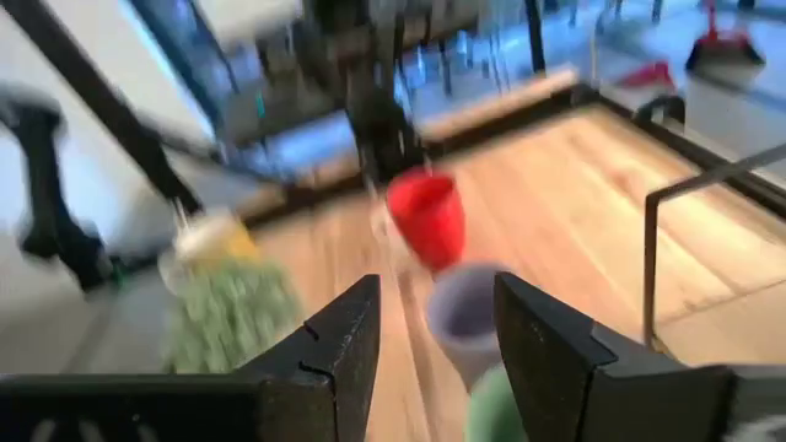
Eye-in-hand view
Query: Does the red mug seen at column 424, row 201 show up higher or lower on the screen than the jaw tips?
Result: higher
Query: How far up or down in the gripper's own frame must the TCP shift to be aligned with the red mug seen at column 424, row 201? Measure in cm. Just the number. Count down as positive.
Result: 9.4
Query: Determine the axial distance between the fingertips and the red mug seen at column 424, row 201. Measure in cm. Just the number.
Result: 37.2
